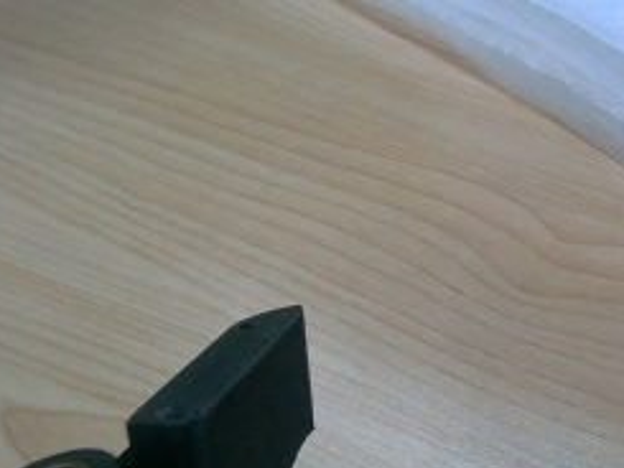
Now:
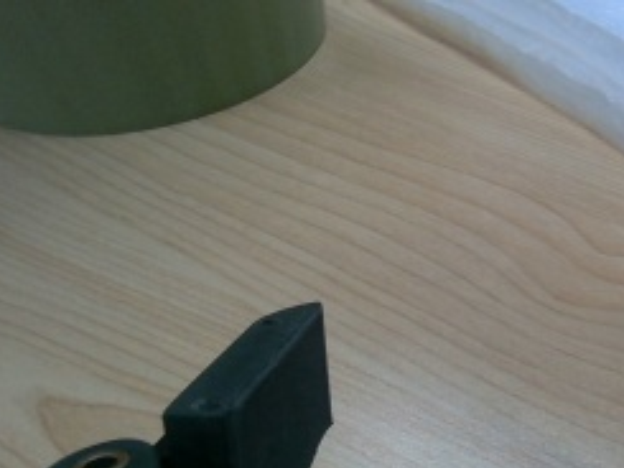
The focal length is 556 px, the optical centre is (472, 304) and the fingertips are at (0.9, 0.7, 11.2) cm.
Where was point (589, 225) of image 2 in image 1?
[552, 214]
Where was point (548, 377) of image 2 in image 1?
[510, 367]
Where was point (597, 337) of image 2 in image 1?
[559, 325]
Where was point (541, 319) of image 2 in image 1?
[503, 310]
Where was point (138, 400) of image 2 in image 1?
[104, 407]
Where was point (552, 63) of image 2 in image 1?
[515, 54]
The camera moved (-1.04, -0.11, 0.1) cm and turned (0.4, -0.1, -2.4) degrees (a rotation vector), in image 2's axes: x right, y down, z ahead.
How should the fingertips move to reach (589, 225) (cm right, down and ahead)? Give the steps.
Match in image 1: (552, 214)
Lens distortion: small
With the camera's turn undone = (552, 214) rotated by (-0.4, 0.1, 2.4) degrees = (557, 221)
Parallax in x = 557 − 589 = -32 px
Pixels from centre = 557 − 472 = 85 px
Depth = (focal length × move right − pixels from centre × move ahead) / parallax = (556 × (-1.04) − 85 × 0.1) / (-32) = (-578.24 − 8.5) / (-32) = -586.74 / (-32) = 18.3 cm
Right of the camera = (x − centre x) × depth / focal length = (589 − 472) × 18.3 / 556 = 3.9 cm
Down from the camera = (y − centre y) × depth / focal length = (225 − 304) × 18.3 / 556 = -2.6 cm
From the fingertips = (right, down, depth) − fingertips = (3.9, -2.6, 18.3) − (0.9, 0.7, 11.2) = (3.0, -3.3, 7.1) cm
Between the fingers? no
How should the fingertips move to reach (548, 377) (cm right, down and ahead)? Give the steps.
Match in image 1: (510, 367)
Lens distortion: small
With the camera's turn undone = (510, 367) rotated by (-0.4, 0.1, 2.4) degrees = (508, 372)
Parallax in x = 508 − 548 = -40 px
Pixels from centre = 508 − 472 = 36 px
Depth = (focal length × move right − pixels from centre × move ahead) / parallax = (556 × (-1.04) − 36 × 0.1) / (-40) = (-578.24 − 3.6) / (-40) = -581.84 / (-40) = 14.5 cm
Right of the camera = (x − centre x) × depth / focal length = (548 − 472) × 14.5 / 556 = 2.0 cm
Down from the camera = (y − centre y) × depth / focal length = (377 − 304) × 14.5 / 556 = 1.9 cm
From the fingertips = (right, down, depth) − fingertips = (2.0, 1.9, 14.5) − (0.9, 0.7, 11.2) = (1.1, 1.2, 3.3) cm
Between the fingers? no
